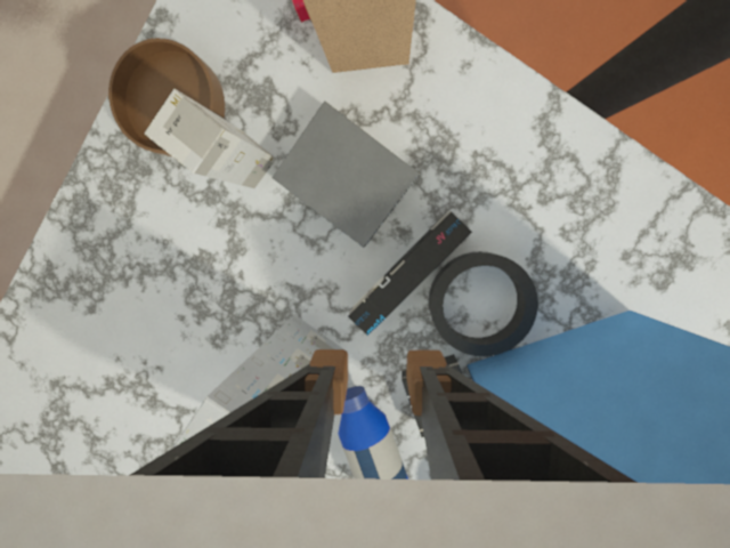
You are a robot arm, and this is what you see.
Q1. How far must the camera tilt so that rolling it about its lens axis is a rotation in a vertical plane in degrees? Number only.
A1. 81

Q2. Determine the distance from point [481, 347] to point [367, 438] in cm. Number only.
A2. 13.8

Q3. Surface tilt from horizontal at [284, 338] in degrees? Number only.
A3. 90

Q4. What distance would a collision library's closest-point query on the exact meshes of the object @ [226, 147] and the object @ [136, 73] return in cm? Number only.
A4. 1.7

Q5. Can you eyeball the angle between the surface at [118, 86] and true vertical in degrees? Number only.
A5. 2

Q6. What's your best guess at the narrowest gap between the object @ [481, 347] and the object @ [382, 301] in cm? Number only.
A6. 1.0

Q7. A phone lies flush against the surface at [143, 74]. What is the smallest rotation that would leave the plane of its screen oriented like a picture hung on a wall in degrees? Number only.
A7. 90

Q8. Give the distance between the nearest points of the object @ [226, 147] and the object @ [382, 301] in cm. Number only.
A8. 15.4

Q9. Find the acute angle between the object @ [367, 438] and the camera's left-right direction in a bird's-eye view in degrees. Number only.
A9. 71

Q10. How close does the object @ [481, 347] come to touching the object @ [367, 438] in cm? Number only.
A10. 9.2

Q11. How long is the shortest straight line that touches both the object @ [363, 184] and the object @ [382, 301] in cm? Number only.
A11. 3.3

